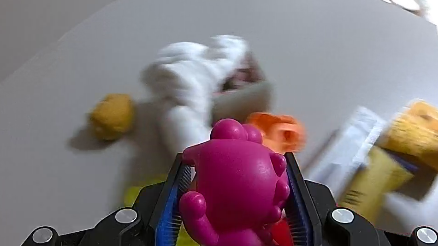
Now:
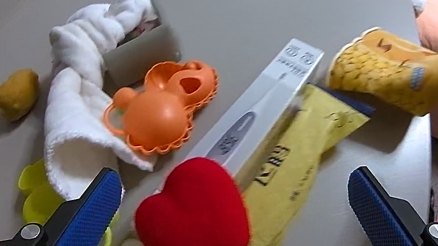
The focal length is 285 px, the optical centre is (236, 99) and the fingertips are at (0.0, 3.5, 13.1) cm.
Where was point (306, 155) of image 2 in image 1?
[373, 198]
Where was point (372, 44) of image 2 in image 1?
[417, 114]
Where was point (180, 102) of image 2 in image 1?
[279, 149]
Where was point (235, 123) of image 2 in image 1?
[322, 170]
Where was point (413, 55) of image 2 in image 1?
out of view
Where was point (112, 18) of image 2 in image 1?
[211, 62]
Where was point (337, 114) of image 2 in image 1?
[392, 170]
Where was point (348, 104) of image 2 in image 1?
[399, 163]
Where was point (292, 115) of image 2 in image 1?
[361, 168]
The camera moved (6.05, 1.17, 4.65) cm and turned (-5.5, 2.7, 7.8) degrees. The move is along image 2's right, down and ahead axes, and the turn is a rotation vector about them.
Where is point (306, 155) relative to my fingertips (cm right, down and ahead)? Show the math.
In image 1: (373, 198)
Lens distortion: too large to triangulate
Depth by eye ≈ 14.0 cm
Right of the camera ≈ 3.6 cm
Down from the camera ≈ 2.8 cm
Offset = (right, down, depth) − fingertips = (3.6, 2.8, 14.0) − (0.0, 3.5, 13.1) = (3.6, -0.7, 0.9) cm
Is that point where the fingertips would close? maybe
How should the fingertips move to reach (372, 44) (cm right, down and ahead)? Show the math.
In image 1: (417, 114)
Lens distortion: too large to triangulate
Depth by eye ≈ 21.1 cm
Right of the camera ≈ 11.1 cm
Down from the camera ≈ -4.5 cm
Offset = (right, down, depth) − fingertips = (11.1, -4.5, 21.1) − (0.0, 3.5, 13.1) = (11.1, -8.0, 8.0) cm
Is that point where the fingertips would close? no
